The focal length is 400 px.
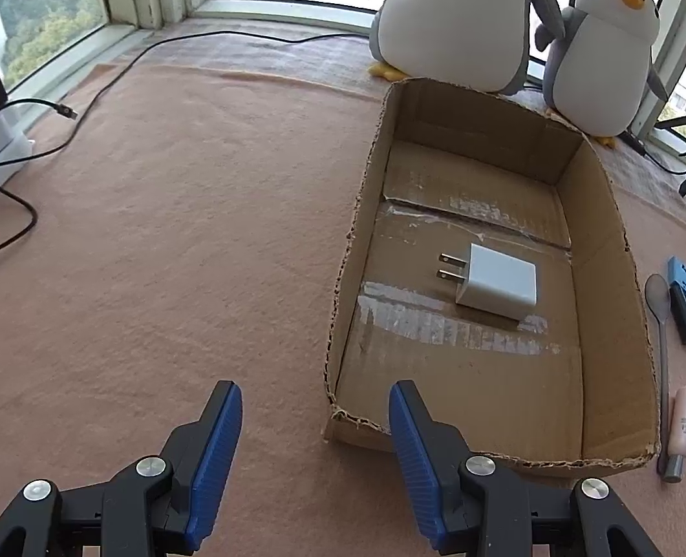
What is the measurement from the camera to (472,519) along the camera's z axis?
6.5 cm

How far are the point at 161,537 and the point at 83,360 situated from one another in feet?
0.59

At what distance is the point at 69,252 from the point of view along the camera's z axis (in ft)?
0.77

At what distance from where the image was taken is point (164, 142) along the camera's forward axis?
305mm

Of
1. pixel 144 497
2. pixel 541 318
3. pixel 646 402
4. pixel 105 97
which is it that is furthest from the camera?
pixel 105 97

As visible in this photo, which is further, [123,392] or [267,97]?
[267,97]

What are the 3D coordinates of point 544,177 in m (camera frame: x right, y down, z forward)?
(0.179, -0.090, 0.313)

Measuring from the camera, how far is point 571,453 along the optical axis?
189 mm

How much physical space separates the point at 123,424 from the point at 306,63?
1.322 ft

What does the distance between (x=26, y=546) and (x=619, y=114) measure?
0.55 m

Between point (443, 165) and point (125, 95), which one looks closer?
point (443, 165)

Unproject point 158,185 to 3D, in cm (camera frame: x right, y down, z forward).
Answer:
(-14.0, -7.2, 27.5)

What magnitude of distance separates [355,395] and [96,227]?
0.22 meters

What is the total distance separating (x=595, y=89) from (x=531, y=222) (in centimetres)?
22.8

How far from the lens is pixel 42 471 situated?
0.15 metres

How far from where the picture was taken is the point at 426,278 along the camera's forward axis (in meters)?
0.24

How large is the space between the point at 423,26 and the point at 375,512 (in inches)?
16.26

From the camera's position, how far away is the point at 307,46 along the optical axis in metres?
0.43

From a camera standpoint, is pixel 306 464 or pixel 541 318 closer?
pixel 306 464

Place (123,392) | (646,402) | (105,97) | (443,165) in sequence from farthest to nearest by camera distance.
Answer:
(105,97)
(443,165)
(123,392)
(646,402)

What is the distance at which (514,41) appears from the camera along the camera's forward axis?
336mm

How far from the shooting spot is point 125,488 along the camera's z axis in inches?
2.50

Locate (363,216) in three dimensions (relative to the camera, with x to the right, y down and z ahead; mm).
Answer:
(11, -32, 206)
